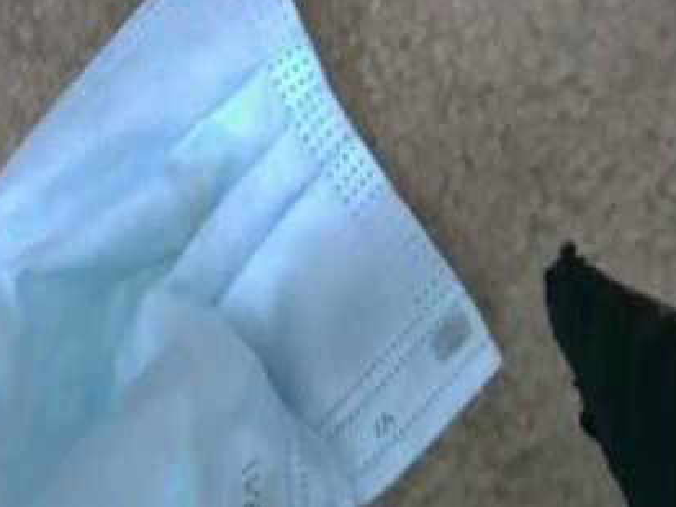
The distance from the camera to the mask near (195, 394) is 148 mm.
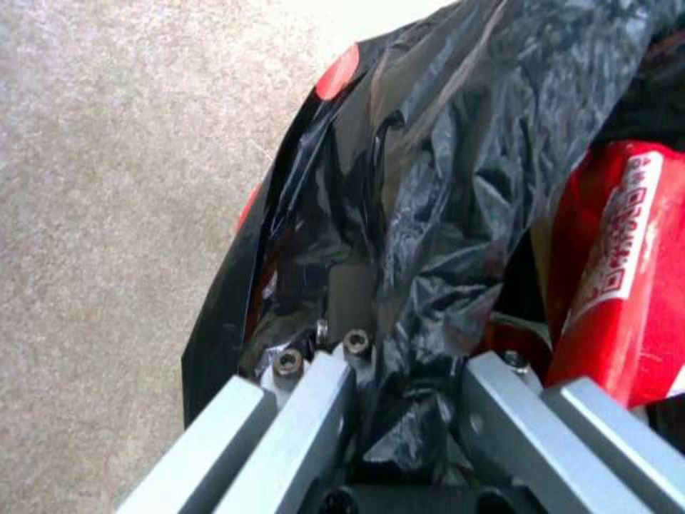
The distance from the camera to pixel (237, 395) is 85 mm.
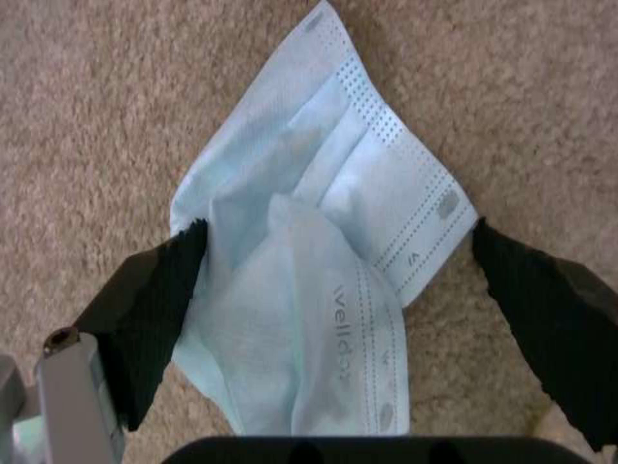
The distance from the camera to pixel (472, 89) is 109 mm.
